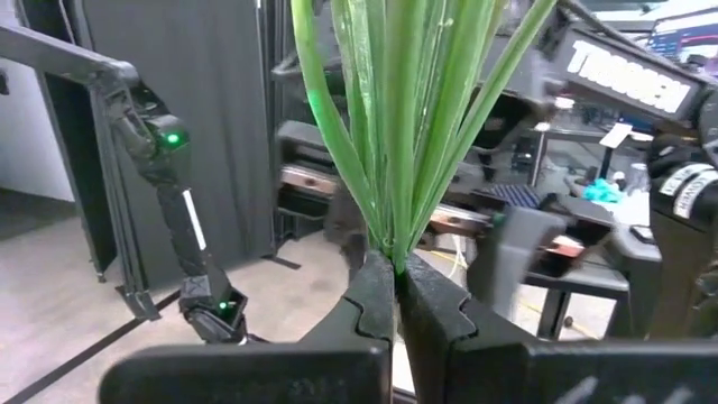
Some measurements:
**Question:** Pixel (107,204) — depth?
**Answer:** 2.10m.

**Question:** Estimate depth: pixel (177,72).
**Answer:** 1.81m.

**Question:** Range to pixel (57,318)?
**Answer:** 1.87m.

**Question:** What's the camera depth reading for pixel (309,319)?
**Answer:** 1.95m.

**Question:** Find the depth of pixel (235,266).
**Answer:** 2.35m.

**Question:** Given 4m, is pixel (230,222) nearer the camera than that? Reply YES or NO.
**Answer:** YES.

